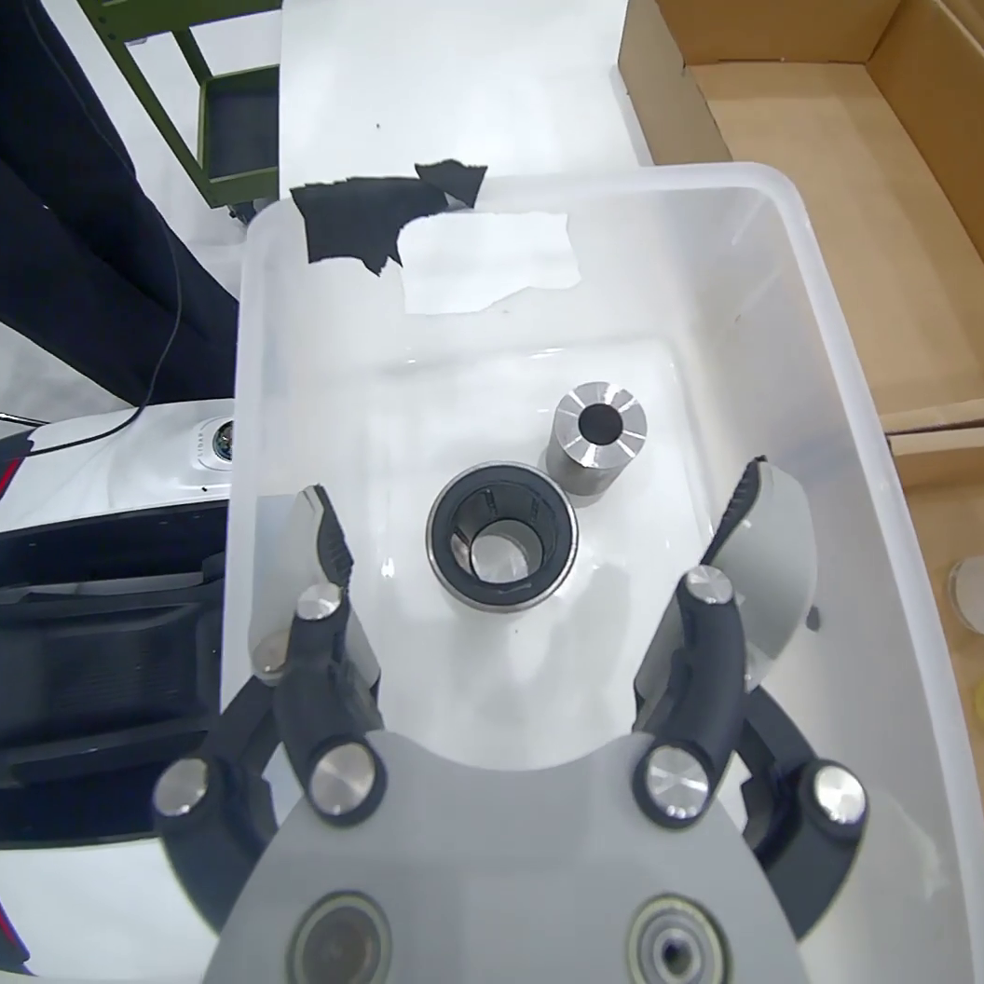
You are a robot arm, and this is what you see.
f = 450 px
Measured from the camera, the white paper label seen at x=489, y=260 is 18.2 centimetres away.
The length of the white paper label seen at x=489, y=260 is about 7.1 centimetres.
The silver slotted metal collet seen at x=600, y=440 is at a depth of 18.3 centimetres.
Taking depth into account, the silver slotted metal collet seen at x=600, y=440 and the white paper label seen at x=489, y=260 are 8.7 centimetres apart.
